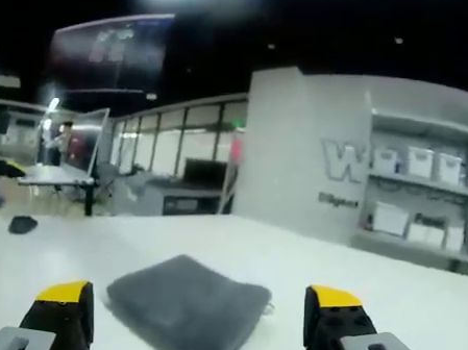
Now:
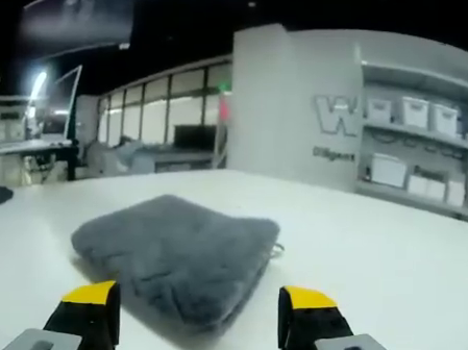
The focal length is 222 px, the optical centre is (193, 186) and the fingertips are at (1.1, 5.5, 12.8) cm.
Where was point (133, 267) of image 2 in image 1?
[157, 316]
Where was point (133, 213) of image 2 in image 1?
[154, 269]
